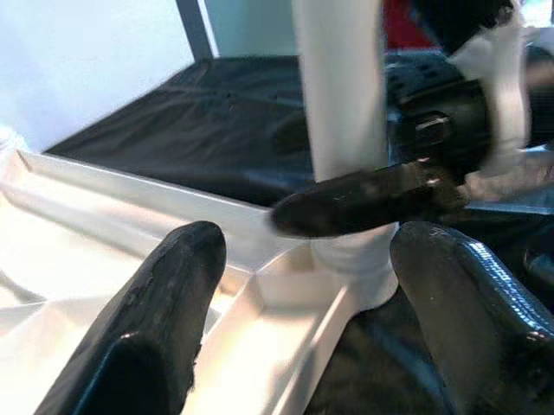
<question>Pixel (86, 231) vs pixel (327, 20): is the first one nearer the camera? Return a boolean.</question>
<answer>false</answer>
<question>Pick the farther one: pixel (511, 375) or pixel (346, 194).</question>
<answer>pixel (346, 194)</answer>
<question>how far is pixel (346, 194) from pixel (86, 231) in real life</question>
<answer>253mm</answer>
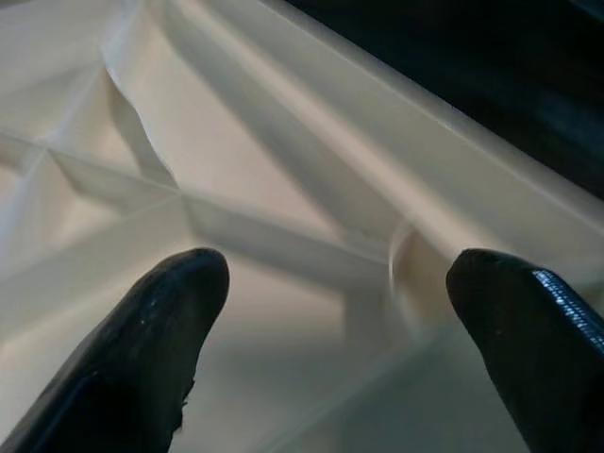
<question>Pixel (266, 158) vs pixel (498, 254): is the first one nearer the camera? Return a boolean.</question>
<answer>false</answer>
<question>how far is pixel (555, 328) from pixel (490, 292) in real life</question>
<answer>19mm</answer>
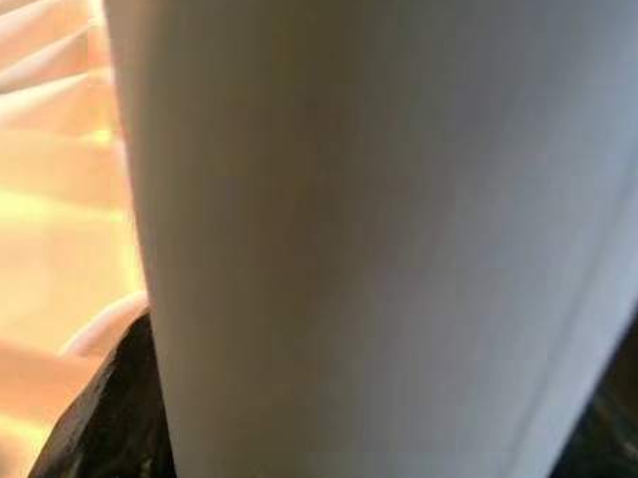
<question>how far is pixel (441, 94) from pixel (342, 138) in real life</question>
<answer>8mm</answer>
